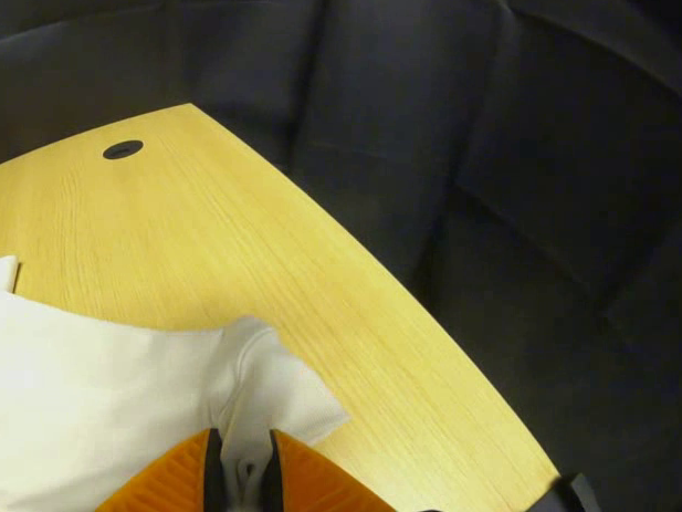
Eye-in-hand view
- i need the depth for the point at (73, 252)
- Around 24.1 centimeters
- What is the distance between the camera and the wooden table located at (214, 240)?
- Around 27.3 centimeters
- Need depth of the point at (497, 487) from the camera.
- Around 15.2 centimeters
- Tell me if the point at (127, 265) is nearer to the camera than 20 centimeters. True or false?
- False
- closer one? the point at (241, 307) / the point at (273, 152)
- The point at (241, 307)
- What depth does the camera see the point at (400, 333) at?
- Around 22.6 centimeters
